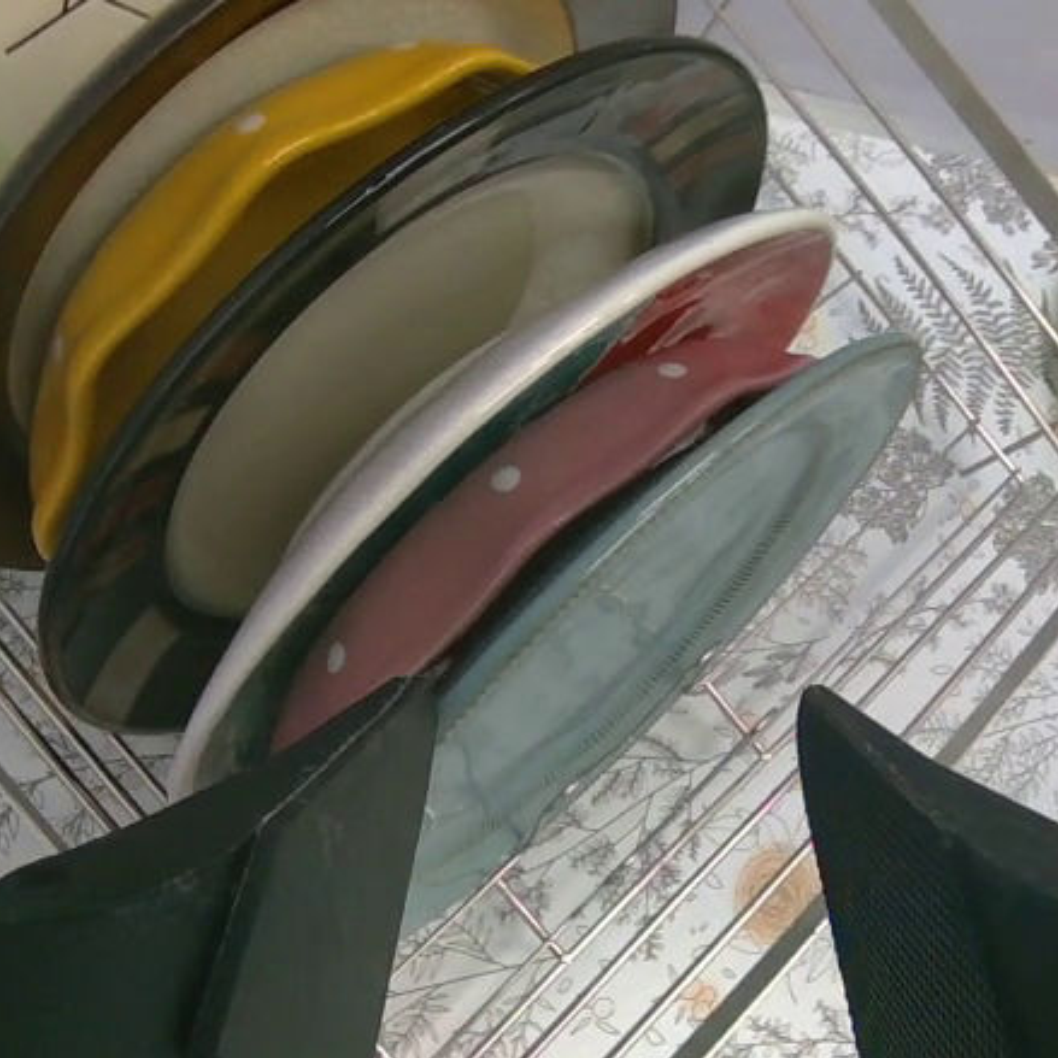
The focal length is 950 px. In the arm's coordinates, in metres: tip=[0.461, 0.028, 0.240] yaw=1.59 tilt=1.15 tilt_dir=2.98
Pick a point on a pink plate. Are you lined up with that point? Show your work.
Pink plate: pixel (622, 422)
Where the gripper would land if lowered vertically: (399, 767)
Gap right in the image ~ 0.013 m
Gap up in the image ~ 0.060 m
Image right, in the arm's axes = (cos(yaw), sin(yaw)) = (cos(1.59), sin(1.59)) = (-0.019, 1.000)
Image up, in the arm's axes = (-sin(yaw), cos(yaw)) = (-1.000, -0.019)
Move = gap right * image right + gap up * image up = 0.013 * (-0.019, 1.000) + 0.060 * (-1.000, -0.019) = (-0.060, 0.012) m
Target = tip + move = (0.461, 0.028) + (-0.060, 0.012) = (0.401, 0.040) m
Distance to move = sqrt((-0.060)**2 + 0.012**2) = 0.061 m
Lined up (within 0.02 m)? 0.061 >= 0.02, so no
